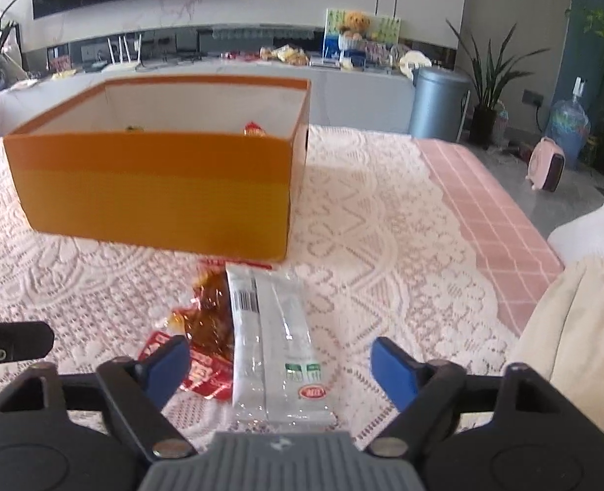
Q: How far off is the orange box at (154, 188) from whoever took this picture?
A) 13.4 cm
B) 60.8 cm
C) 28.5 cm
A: C)
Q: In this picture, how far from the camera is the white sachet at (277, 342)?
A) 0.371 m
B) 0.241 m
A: B)
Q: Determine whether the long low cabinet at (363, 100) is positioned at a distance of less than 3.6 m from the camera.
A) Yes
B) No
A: A)
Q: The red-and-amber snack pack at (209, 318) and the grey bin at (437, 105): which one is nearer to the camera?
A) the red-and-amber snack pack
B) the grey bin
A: A)
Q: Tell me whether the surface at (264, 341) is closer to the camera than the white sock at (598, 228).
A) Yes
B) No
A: A)
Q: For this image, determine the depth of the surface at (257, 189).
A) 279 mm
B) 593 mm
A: A)
